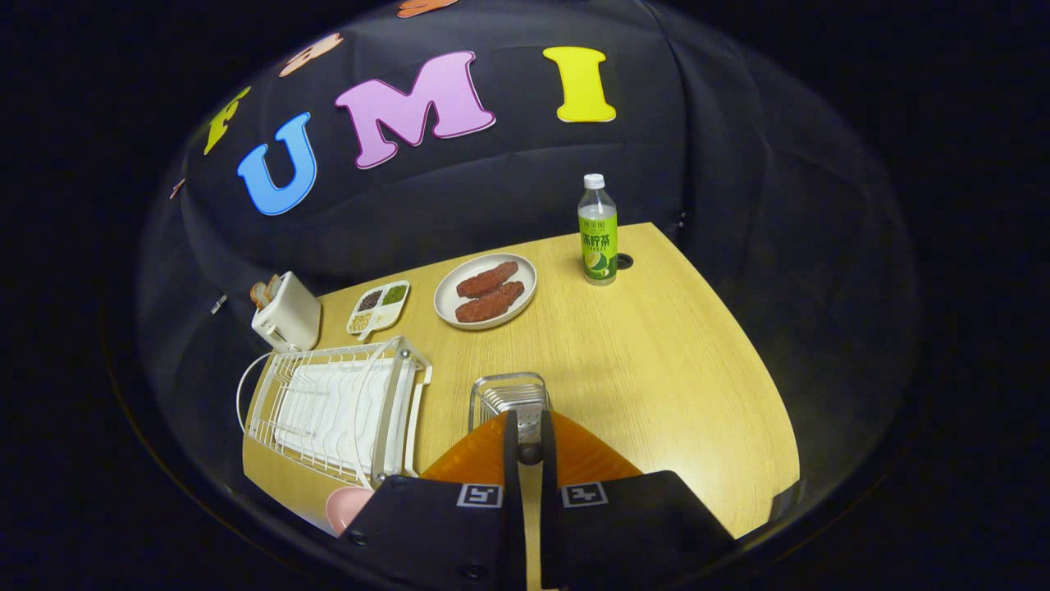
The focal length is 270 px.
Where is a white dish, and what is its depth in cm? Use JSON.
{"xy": [449, 300], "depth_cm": 51.2}
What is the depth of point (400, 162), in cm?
49.7
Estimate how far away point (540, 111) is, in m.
0.47
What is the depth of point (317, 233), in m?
0.56
